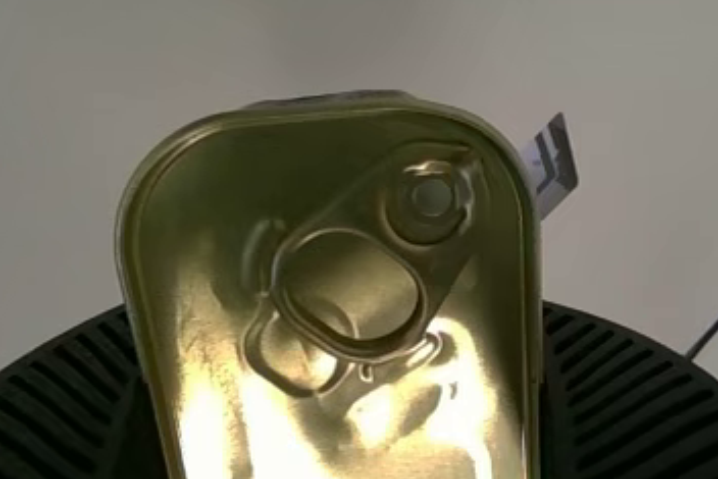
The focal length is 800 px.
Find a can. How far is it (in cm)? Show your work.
Location: (329, 257)
Edges: (159, 428), (539, 377)
Size in the image = sqrt((539 - 159)^2 + (428 - 377)^2) = 383 px
Physical size: about 5.3 cm
Distance from the camera = focal length * physical size / size in the image = 800 * 5.3 / 383 = 11.1 cm
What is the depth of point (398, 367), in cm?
11.0
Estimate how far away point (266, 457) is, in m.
0.11
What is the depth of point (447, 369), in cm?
11.1
